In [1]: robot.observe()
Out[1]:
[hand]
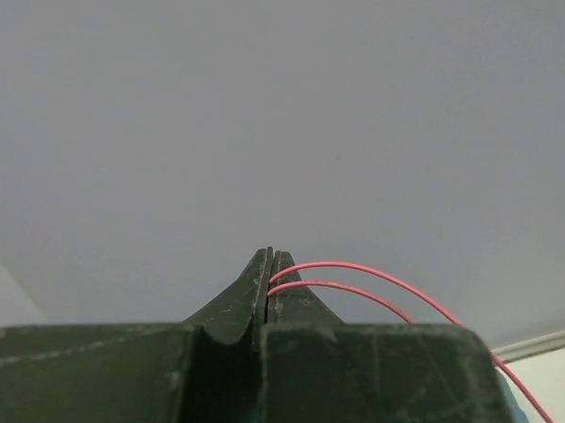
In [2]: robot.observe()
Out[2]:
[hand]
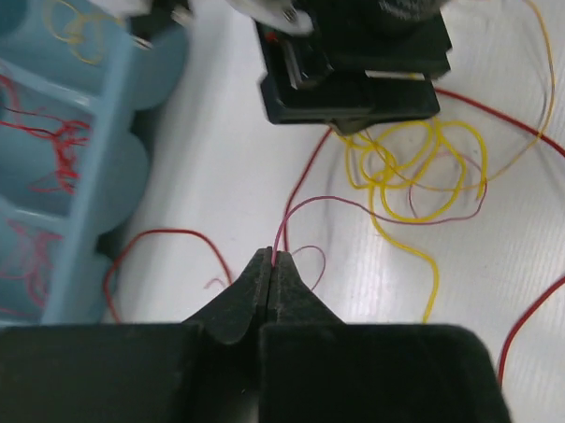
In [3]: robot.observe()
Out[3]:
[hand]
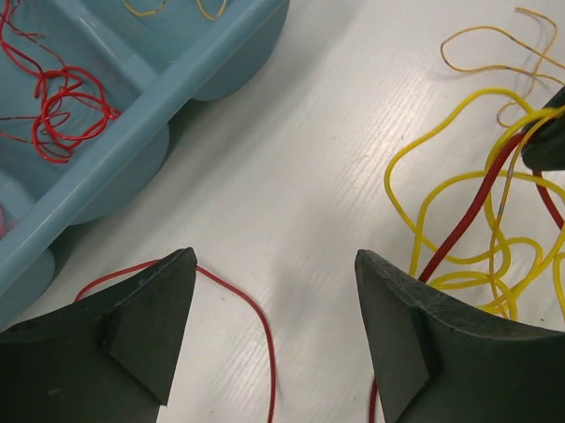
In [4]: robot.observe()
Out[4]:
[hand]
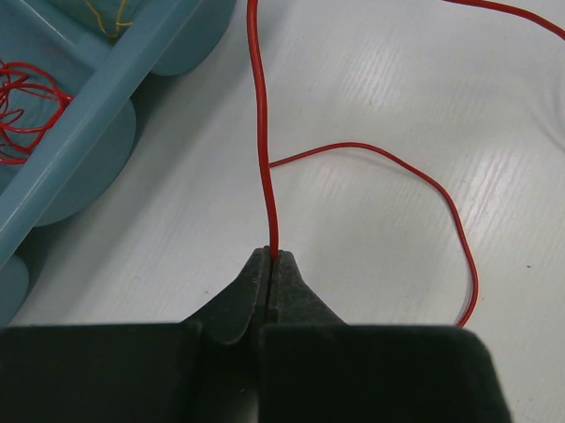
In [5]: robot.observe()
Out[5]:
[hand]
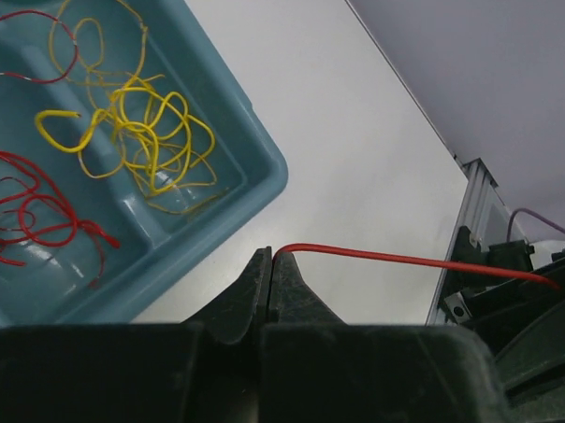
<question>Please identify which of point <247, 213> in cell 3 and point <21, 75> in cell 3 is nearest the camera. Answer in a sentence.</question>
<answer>From the camera's viewpoint, the closer of point <247, 213> in cell 3 and point <21, 75> in cell 3 is point <247, 213> in cell 3.</answer>
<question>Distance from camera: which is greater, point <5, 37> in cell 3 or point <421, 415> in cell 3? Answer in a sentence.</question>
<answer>Of point <5, 37> in cell 3 and point <421, 415> in cell 3, the one with the larger depth is point <5, 37> in cell 3.</answer>
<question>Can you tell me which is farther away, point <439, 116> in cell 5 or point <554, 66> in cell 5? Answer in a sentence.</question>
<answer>Of point <439, 116> in cell 5 and point <554, 66> in cell 5, the one with the larger depth is point <439, 116> in cell 5.</answer>
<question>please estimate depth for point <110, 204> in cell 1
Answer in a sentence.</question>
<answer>The range from the camera to point <110, 204> in cell 1 is 48.8 centimetres.</answer>
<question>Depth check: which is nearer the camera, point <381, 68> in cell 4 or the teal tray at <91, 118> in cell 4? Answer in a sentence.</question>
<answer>In the depth comparison of point <381, 68> in cell 4 and the teal tray at <91, 118> in cell 4, the closer one is the teal tray at <91, 118> in cell 4.</answer>
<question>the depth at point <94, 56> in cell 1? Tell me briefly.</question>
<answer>Point <94, 56> in cell 1 is at a depth of 38.4 centimetres.</answer>
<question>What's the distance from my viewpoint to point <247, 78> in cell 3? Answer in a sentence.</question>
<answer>Looking through the camera, point <247, 78> in cell 3 is about 28.3 centimetres away.</answer>
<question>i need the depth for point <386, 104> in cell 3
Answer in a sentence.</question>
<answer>The camera sees point <386, 104> in cell 3 at a depth of 26.4 centimetres.</answer>
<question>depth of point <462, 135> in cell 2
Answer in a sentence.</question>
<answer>Relative to the camera, point <462, 135> in cell 2 sits at a depth of 26.3 centimetres.</answer>
